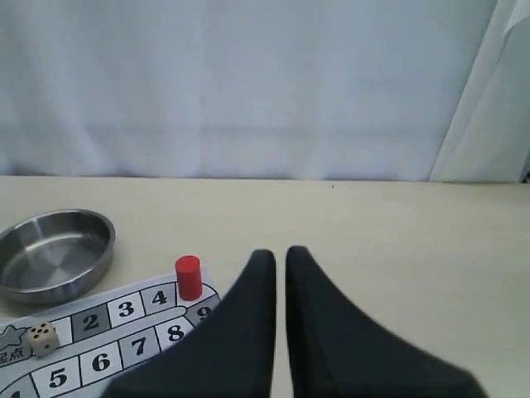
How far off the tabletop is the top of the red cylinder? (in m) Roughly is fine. It reaches 0.06 m.
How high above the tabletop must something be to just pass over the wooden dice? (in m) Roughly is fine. It reaches 0.03 m.
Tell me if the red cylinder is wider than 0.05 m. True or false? False.
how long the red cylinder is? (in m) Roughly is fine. I make the red cylinder about 0.06 m.
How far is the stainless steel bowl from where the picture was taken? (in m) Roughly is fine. Somewhere near 0.65 m.
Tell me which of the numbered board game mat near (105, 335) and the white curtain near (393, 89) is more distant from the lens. The white curtain is the more distant one.
